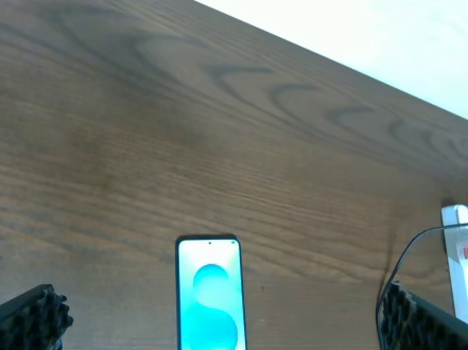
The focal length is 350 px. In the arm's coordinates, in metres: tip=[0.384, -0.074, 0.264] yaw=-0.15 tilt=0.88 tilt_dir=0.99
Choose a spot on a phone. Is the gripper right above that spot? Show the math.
Phone: at (209, 281)
Where the gripper would land: (96, 302)
Offset right in the image ≈ 0.111 m
Offset up in the image ≈ 0.023 m
Image right, in the arm's axes = (cos(yaw), sin(yaw)) = (cos(-0.15), sin(-0.15)) = (0.989, -0.149)
Image up, in the arm's axes = (-sin(yaw), cos(yaw)) = (0.149, 0.989)
Move = offset right * image right + offset up * image up = 0.111 * (0.989, -0.149) + 0.023 * (0.149, 0.989) = (0.113, 0.006) m
Goal = tip + move = (0.384, -0.074) + (0.113, 0.006) = (0.497, -0.068) m
Distance to move = sqrt(0.113^2 + 0.006^2) = 0.113 m
Lined up (within 0.02 m)? 0.113 >= 0.02, so no
